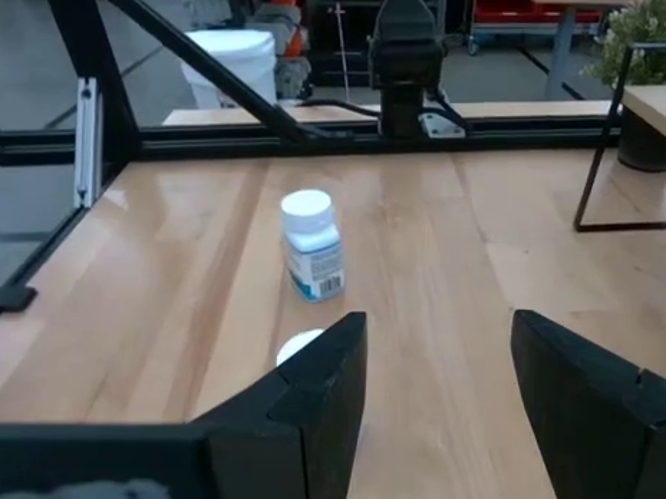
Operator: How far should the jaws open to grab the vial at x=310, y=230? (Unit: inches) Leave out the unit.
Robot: 1.7
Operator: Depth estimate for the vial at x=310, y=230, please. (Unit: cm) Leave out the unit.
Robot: 36.3
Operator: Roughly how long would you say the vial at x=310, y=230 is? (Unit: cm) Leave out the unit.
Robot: 9.3
